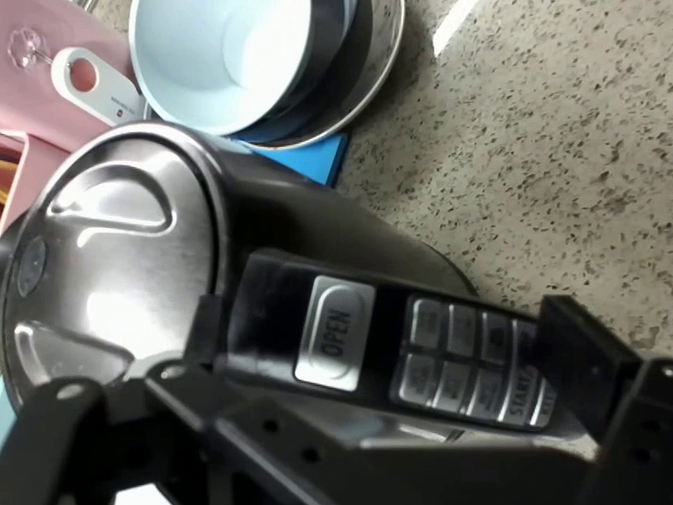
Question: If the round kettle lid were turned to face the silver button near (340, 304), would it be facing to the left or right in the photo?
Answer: right

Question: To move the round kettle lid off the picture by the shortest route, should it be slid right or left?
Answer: left

